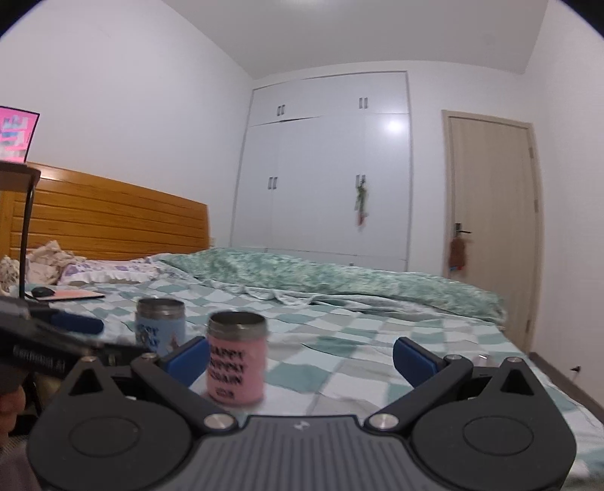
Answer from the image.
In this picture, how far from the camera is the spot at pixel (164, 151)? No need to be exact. Roughly 6 feet
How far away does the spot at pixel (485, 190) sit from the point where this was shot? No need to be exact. Roughly 6 feet
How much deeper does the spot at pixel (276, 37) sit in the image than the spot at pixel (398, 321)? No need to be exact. Roughly 3 feet
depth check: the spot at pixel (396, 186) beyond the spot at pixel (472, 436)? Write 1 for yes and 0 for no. 1
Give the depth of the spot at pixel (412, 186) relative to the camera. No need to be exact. Roughly 7 feet
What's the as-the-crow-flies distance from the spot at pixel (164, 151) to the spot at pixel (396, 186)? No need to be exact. Roughly 6 feet
